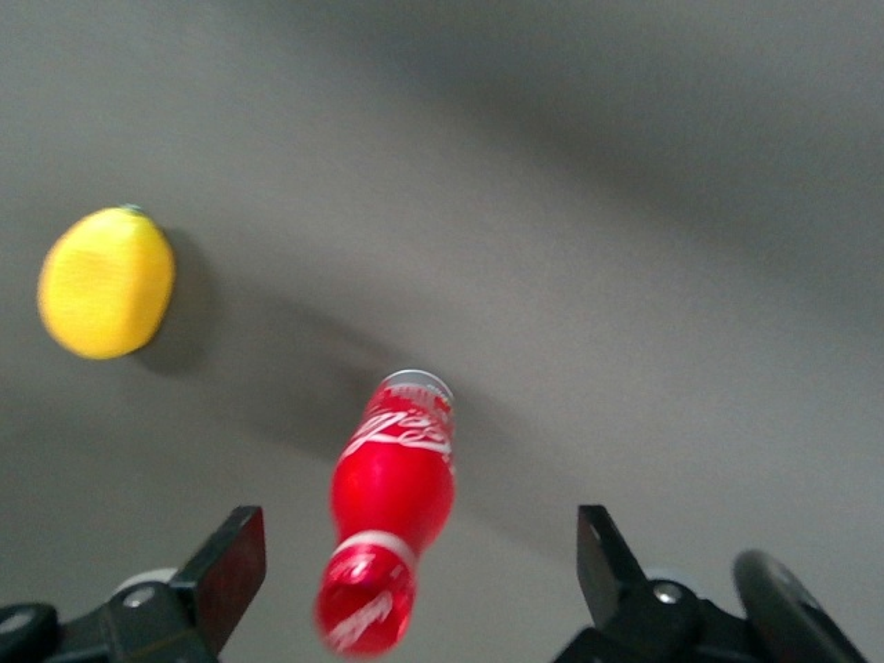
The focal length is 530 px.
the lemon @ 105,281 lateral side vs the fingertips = left
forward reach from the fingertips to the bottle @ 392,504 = 0.7 inches
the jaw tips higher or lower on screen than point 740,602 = higher
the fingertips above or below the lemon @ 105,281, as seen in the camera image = below
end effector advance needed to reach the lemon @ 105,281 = 4.4 inches
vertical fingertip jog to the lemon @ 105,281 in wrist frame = up: 2.5 inches
